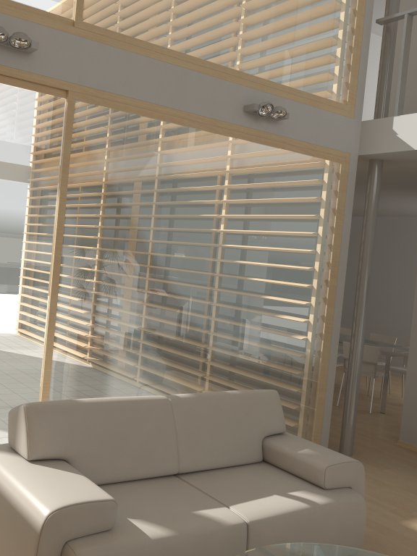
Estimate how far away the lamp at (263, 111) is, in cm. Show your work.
Edges: (244, 106), (288, 114)
Actual span: about 34.6 cm
Span in the image = sqrt((288 - 244)^2 + (114 - 106)^2) = 45 px
Focal length: about 640 px
Depth = focal length * actual span / span in the image = 640 * 34.6 / 45 = 492.1 cm
